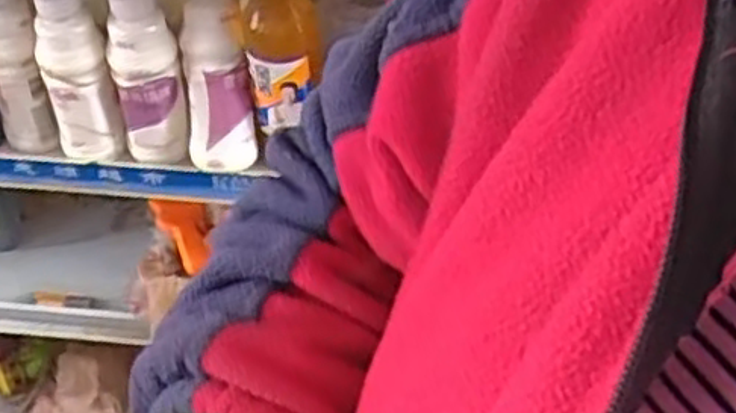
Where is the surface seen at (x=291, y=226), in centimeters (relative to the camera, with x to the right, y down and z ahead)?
(-2.9, 0.8, 37.2)

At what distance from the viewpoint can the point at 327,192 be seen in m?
0.377

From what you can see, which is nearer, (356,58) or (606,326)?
(606,326)

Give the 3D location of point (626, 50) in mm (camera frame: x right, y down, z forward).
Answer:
(61, -37, 244)

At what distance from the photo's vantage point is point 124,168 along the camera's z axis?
939mm

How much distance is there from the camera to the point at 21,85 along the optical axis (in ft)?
2.932

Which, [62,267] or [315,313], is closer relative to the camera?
[315,313]

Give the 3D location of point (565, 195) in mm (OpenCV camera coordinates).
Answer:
(49, -3, 254)

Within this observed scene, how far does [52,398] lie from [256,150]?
59.4 centimetres

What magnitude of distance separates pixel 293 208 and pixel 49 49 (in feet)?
1.807

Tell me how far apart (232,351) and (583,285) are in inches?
5.95

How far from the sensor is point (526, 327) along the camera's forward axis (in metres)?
0.254

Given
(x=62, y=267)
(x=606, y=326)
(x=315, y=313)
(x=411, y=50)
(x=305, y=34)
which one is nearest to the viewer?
(x=606, y=326)

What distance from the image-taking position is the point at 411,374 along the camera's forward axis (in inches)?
11.24

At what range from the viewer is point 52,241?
121.6cm

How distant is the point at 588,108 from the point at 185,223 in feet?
3.088

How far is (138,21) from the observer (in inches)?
33.14

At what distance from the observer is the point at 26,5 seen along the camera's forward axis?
2.853 ft

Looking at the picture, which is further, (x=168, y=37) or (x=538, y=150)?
(x=168, y=37)

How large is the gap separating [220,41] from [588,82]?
66.1cm

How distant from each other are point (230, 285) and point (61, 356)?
1043 mm

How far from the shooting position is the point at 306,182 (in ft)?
1.270

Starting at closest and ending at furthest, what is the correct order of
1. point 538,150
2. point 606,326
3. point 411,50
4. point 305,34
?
point 606,326 < point 538,150 < point 411,50 < point 305,34
